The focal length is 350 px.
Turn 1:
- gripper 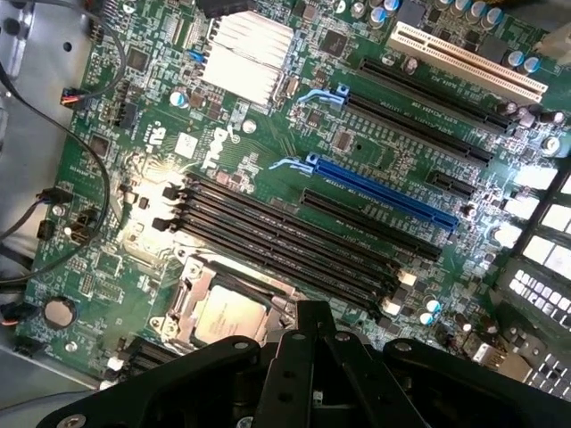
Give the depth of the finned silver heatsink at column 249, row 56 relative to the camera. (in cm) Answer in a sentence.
The distance from the camera to the finned silver heatsink at column 249, row 56 is 19.6cm.
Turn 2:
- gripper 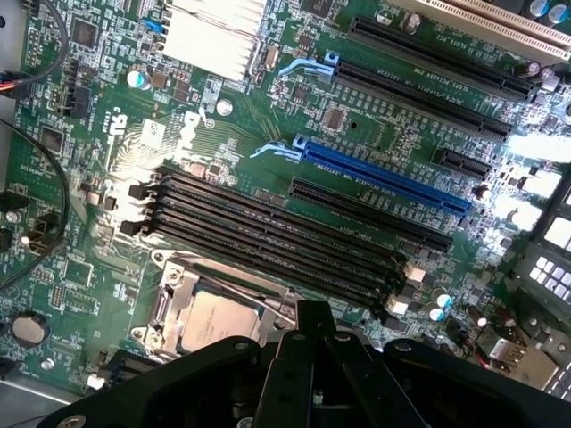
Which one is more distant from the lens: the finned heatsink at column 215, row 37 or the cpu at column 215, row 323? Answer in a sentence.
Ranking the finned heatsink at column 215, row 37 and the cpu at column 215, row 323 by depth, the farther comes out as the cpu.
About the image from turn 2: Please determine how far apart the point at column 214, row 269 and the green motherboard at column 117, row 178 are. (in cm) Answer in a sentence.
The segment joining the point at column 214, row 269 and the green motherboard at column 117, row 178 has a length of 7.4cm.
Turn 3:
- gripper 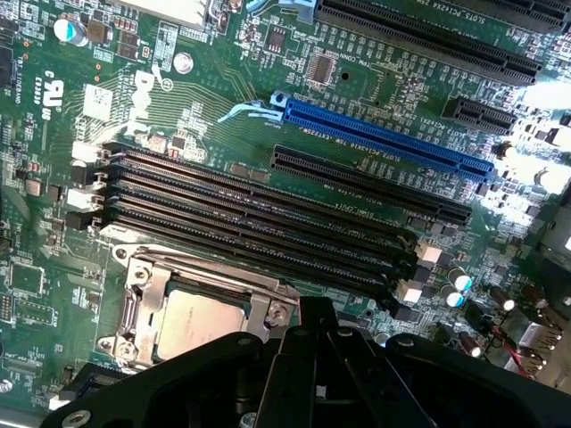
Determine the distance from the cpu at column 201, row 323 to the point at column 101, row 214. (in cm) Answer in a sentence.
Taking depth into account, the cpu at column 201, row 323 and the point at column 101, row 214 are 7.0cm apart.
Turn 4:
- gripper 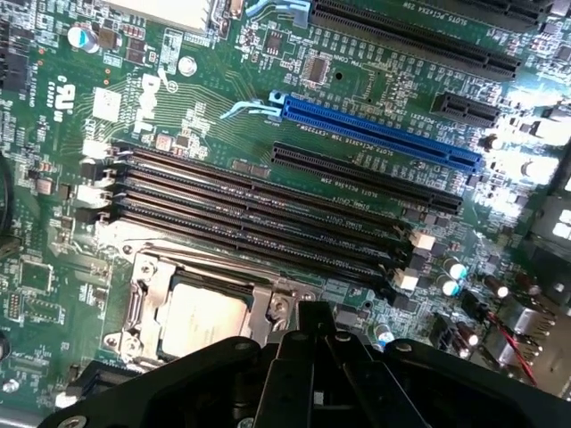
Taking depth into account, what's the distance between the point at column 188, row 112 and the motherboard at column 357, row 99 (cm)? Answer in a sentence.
The distance of the point at column 188, row 112 from the motherboard at column 357, row 99 is about 7.6cm.
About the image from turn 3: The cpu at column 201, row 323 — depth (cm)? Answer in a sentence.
The cpu at column 201, row 323 has a depth from the camera of 17.3cm.
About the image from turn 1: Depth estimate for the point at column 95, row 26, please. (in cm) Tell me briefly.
The depth of the point at column 95, row 26 is 20.7cm.
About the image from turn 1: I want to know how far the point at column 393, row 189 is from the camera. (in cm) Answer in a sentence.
The camera depth at the point at column 393, row 189 is 20.4cm.
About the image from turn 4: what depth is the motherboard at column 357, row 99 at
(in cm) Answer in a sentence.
The camera depth at the motherboard at column 357, row 99 is 15.6cm.
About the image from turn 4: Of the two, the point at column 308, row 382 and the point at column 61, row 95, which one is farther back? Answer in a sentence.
Given the point at column 308, row 382 and the point at column 61, row 95, the farther one from the lens is the point at column 61, row 95.
